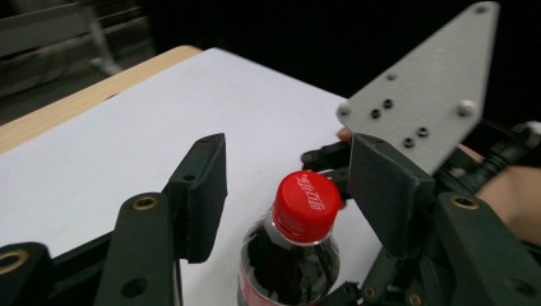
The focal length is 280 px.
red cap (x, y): (305, 205)
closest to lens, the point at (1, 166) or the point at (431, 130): the point at (431, 130)
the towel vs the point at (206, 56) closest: not visible
